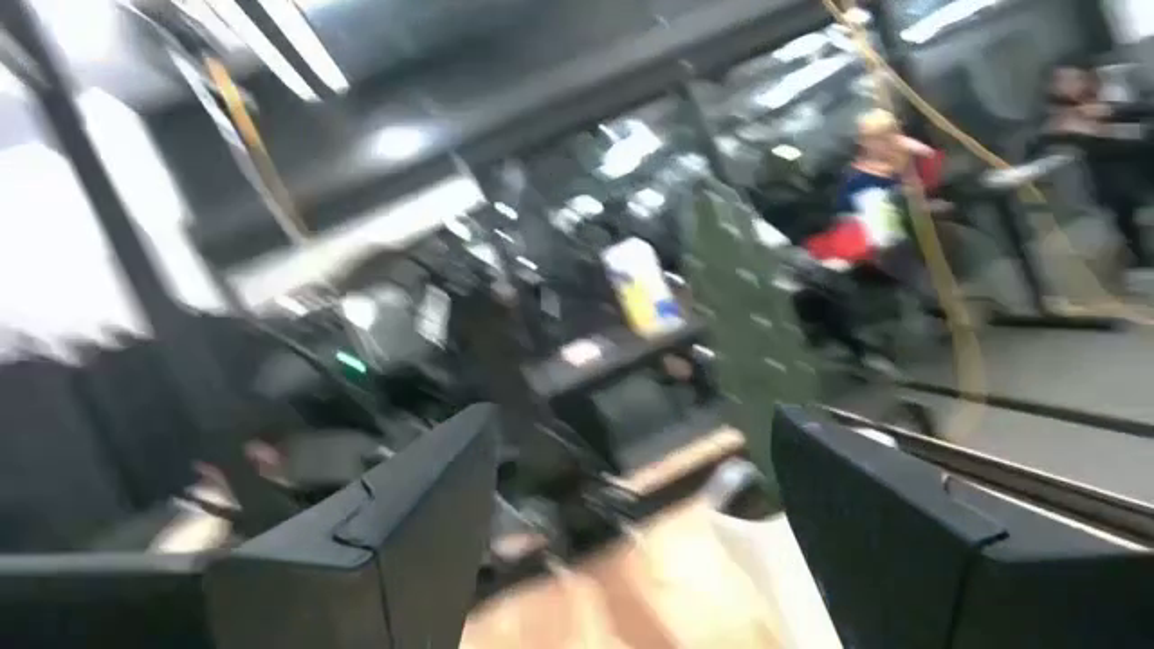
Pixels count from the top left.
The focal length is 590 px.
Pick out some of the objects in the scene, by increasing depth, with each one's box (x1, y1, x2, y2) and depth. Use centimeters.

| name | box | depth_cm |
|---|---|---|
| green cactus | [685, 182, 819, 505] | 39.9 |
| black desk | [525, 317, 707, 471] | 126.8 |
| white yellow bottle | [602, 238, 683, 337] | 141.4 |
| yellow cable | [204, 58, 310, 247] | 299.0 |
| black desk | [941, 155, 1118, 330] | 304.0 |
| yellow cable | [822, 0, 1154, 324] | 305.6 |
| yellow cable | [822, 0, 986, 442] | 319.8 |

